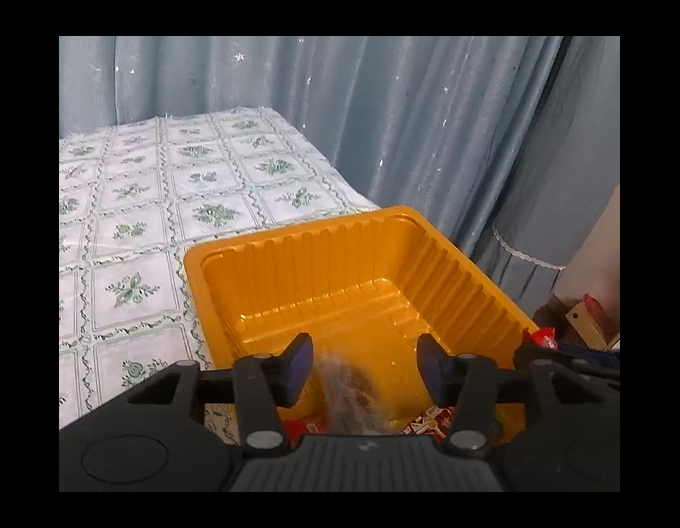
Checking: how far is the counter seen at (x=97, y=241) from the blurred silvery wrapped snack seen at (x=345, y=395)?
approximately 0.294 m

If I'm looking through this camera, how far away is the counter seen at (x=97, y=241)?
approximately 0.305 m

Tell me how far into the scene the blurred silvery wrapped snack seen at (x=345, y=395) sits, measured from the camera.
approximately 0.239 m

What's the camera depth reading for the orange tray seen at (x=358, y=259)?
approximately 0.315 m

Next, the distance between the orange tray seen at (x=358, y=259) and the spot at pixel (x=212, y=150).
approximately 0.317 m

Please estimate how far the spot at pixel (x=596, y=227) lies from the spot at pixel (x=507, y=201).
approximately 0.443 m

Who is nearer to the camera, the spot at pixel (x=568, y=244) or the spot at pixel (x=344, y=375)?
the spot at pixel (x=344, y=375)

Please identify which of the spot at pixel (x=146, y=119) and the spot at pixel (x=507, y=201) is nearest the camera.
the spot at pixel (x=146, y=119)

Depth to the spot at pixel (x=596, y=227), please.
approximately 1.126 m

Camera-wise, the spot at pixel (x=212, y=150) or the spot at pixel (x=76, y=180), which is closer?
the spot at pixel (x=76, y=180)

